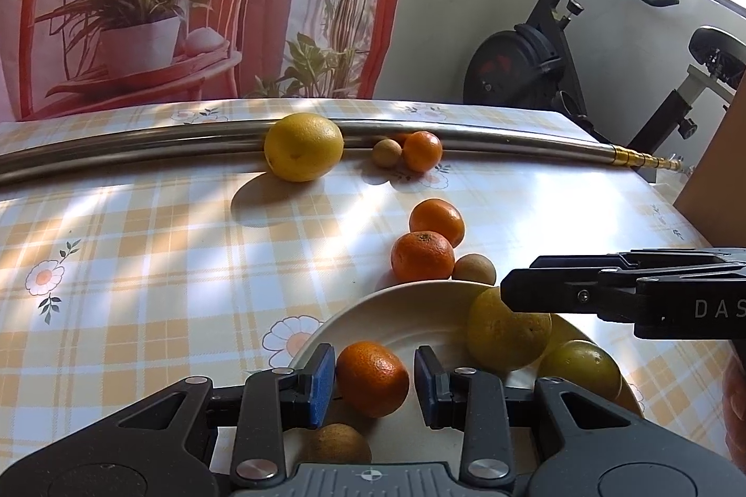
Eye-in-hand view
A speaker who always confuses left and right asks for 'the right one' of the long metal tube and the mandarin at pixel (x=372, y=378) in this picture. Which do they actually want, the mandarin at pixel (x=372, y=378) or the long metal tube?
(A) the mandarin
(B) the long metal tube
(B)
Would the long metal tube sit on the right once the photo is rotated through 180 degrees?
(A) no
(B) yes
(B)
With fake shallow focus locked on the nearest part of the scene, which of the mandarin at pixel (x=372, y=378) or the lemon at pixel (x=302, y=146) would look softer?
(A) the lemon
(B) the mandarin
(A)
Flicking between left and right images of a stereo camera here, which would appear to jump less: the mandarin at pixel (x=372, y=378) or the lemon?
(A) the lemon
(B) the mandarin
(A)
